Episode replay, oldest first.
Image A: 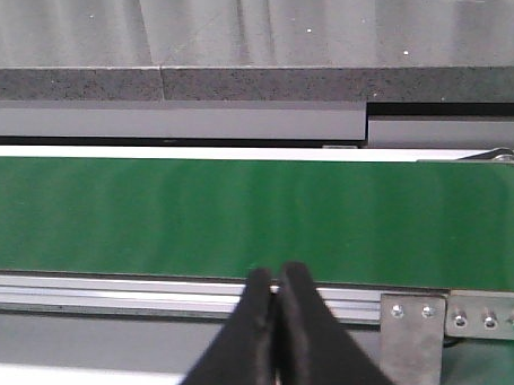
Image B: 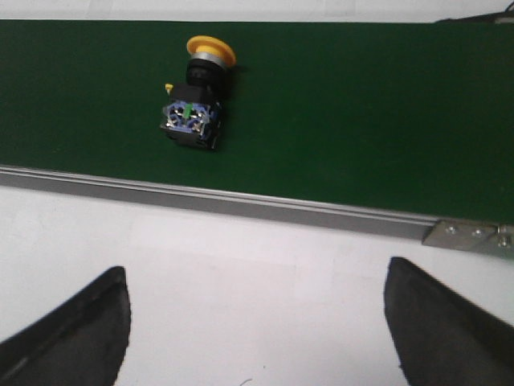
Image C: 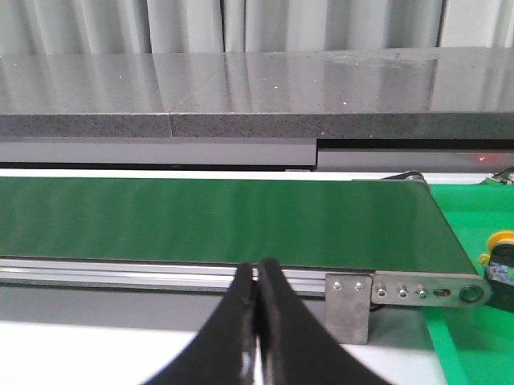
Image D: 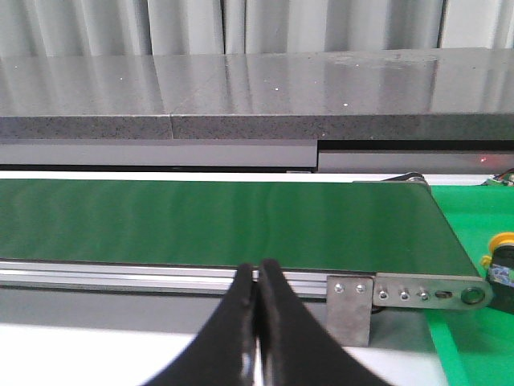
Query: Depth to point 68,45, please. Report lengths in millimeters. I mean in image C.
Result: 1107
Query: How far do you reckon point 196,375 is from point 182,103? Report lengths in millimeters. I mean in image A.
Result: 549
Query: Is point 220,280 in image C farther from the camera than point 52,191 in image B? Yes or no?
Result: No
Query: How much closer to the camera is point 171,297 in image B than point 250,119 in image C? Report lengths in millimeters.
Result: 237
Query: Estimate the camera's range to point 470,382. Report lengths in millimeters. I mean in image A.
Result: 320
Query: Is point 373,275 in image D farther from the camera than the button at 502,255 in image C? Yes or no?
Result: No
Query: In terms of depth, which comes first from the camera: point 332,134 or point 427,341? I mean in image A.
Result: point 427,341
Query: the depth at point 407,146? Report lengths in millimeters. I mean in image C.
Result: 573
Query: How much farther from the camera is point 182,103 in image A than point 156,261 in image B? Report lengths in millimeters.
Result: 263
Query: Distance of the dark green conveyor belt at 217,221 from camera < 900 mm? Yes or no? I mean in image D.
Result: Yes
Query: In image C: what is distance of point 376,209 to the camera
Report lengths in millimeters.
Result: 365
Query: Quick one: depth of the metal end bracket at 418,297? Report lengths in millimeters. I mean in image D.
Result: 282
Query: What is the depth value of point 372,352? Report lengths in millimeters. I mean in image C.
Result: 308
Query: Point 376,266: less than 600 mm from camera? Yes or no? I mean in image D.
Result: Yes
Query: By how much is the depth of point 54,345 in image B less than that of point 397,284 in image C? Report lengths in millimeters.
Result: 207
